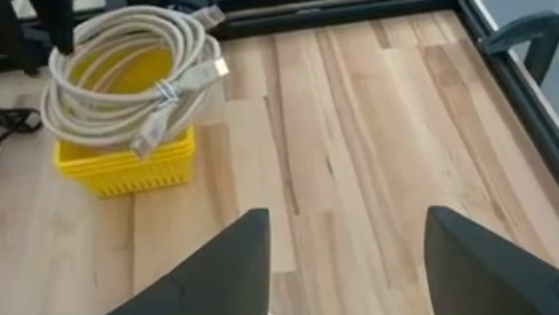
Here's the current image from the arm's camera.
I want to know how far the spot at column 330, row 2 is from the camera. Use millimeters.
approx. 645 millimeters
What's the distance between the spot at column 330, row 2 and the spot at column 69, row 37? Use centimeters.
approx. 35.6 centimeters
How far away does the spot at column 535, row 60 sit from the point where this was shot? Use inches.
approx. 23.1 inches
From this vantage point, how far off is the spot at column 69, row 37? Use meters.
approx. 0.385 meters
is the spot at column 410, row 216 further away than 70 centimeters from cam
no
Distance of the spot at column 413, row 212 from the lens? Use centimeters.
approx. 46.4 centimeters
